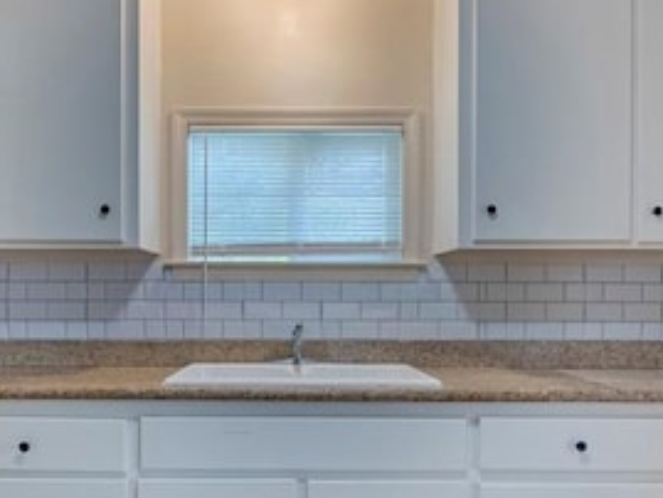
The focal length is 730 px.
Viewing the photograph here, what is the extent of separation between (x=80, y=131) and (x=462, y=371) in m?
1.45

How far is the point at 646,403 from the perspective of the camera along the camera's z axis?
2.01m

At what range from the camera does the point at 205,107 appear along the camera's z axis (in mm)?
2583

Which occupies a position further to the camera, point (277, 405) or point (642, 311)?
point (642, 311)

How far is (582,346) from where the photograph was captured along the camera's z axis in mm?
2600

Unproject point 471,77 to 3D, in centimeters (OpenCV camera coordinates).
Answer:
(42, -52, 234)

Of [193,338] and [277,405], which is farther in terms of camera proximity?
[193,338]

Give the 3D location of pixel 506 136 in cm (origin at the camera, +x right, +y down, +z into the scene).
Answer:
(53, -34, 233)

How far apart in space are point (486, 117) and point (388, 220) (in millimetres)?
509

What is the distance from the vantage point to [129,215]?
226 cm

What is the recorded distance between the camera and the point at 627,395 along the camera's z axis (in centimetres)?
199

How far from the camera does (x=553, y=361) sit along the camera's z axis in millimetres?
2583

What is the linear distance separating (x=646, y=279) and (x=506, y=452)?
102 centimetres

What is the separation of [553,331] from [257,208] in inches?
44.2

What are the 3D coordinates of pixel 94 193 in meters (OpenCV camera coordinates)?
(-0.74, -0.17, 2.25)

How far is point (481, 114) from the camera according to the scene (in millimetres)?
2336

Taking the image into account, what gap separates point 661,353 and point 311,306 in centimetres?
123

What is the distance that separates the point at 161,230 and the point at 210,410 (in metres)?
0.83

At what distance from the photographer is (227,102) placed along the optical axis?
2590 mm

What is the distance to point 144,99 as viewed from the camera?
2329 millimetres

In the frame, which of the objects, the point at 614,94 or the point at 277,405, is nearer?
the point at 277,405
